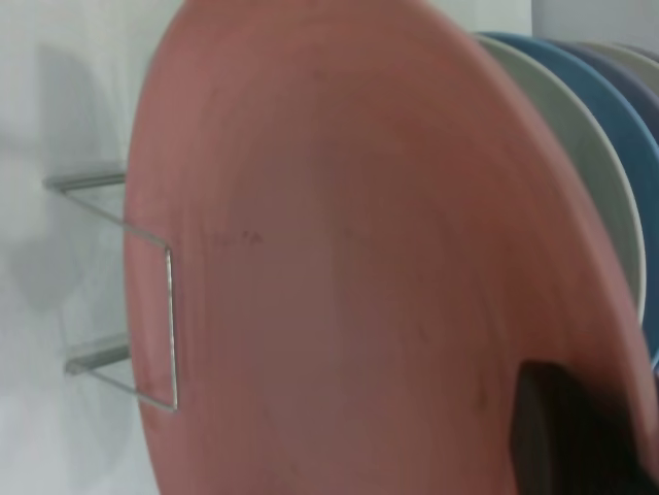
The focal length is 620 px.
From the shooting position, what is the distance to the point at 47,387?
0.295 meters

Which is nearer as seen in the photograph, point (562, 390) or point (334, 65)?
point (562, 390)

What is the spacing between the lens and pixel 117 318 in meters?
0.313

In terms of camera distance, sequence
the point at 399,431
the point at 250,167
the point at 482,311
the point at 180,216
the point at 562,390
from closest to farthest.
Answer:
1. the point at 562,390
2. the point at 482,311
3. the point at 399,431
4. the point at 250,167
5. the point at 180,216

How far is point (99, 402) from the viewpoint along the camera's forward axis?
0.313m

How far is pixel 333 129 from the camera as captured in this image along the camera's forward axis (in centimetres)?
19.0

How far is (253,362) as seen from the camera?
0.249 meters

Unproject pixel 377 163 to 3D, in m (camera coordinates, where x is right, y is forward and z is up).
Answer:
(0.015, 0.181, 0.026)

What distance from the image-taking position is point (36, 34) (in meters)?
0.273

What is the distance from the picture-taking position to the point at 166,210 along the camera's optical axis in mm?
270

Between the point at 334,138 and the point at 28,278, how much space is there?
17.1 centimetres

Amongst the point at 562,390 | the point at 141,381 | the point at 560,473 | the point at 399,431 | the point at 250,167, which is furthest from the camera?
the point at 141,381

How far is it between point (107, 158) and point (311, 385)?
6.09 inches

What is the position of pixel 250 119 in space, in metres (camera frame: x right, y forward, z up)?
(-0.026, 0.219, 0.047)

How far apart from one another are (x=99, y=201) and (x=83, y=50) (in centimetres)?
6.9

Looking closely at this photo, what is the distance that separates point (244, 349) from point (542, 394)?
6.33 inches

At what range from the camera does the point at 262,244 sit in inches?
9.21

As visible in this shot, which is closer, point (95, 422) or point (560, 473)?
point (560, 473)

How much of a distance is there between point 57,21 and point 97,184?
0.239ft

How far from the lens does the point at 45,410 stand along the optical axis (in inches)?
11.67

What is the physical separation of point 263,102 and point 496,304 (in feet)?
0.346

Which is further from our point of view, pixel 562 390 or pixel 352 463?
pixel 352 463

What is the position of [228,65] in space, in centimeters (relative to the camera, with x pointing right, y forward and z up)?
(-3.3, 21.4, 6.4)
